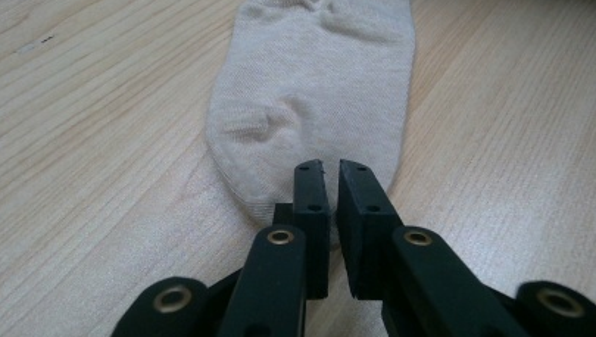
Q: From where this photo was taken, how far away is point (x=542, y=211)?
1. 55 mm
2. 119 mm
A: 2.
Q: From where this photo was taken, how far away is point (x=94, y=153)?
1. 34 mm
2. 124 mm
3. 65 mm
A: 2.
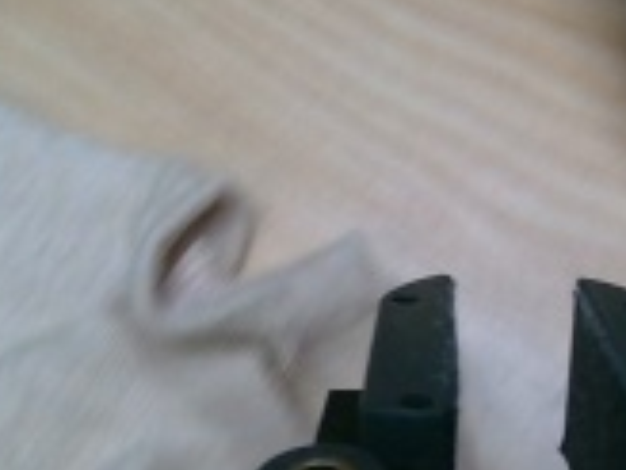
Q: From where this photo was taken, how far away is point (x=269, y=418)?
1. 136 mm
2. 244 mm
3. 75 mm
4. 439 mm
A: 1.
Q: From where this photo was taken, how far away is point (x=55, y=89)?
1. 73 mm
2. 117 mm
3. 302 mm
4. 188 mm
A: 4.
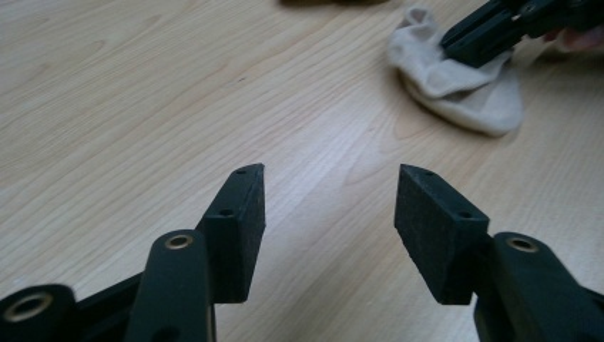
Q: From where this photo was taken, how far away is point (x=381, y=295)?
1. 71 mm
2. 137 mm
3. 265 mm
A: 2.
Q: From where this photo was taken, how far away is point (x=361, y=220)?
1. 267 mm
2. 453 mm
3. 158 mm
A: 3.
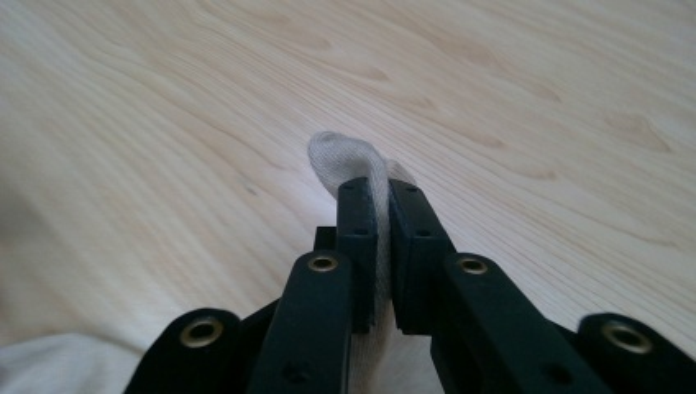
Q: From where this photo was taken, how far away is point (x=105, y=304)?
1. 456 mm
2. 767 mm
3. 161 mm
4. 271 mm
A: 3.
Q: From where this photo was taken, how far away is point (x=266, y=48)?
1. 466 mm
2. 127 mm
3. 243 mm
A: 3.
